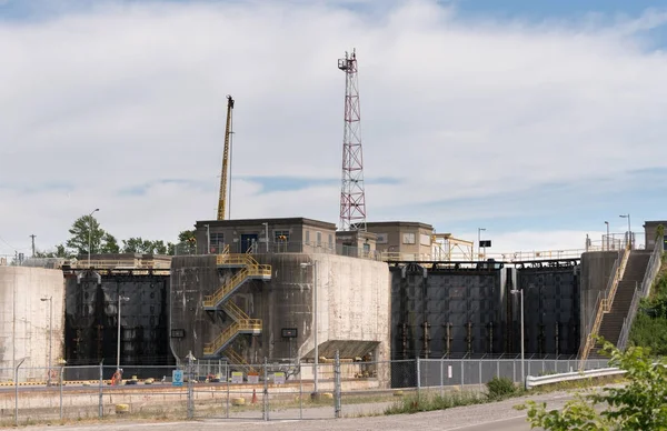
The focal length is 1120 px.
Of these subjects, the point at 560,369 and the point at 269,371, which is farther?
the point at 269,371

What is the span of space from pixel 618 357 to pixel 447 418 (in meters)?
24.6

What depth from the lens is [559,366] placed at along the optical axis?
6431 cm

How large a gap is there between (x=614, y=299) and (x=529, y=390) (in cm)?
3059

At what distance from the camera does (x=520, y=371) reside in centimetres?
6462

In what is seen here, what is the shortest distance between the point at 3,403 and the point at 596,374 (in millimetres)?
26730

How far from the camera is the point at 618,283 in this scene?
260 feet

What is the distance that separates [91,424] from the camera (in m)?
39.6

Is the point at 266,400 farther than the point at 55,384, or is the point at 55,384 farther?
the point at 55,384

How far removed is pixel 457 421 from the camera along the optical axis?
36.6m

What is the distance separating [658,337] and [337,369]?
1422 inches

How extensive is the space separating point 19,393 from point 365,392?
18.5 metres

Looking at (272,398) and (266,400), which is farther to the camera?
(272,398)

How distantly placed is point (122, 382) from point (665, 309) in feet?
117

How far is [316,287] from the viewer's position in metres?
79.2

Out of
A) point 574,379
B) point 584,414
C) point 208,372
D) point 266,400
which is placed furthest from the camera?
point 208,372

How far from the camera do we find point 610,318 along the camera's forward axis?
7462 cm

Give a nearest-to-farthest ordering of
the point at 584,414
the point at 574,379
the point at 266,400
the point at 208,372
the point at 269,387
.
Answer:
the point at 584,414 < the point at 266,400 < the point at 574,379 < the point at 269,387 < the point at 208,372

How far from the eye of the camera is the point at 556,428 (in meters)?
13.5

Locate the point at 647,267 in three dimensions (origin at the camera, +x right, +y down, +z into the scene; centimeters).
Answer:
(2204, 363, 7881)

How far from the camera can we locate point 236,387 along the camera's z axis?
215 ft

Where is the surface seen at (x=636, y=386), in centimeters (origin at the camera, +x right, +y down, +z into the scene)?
(373, 210, 1384)

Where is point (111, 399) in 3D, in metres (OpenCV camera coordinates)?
(-11.11, 9.22, 56.28)
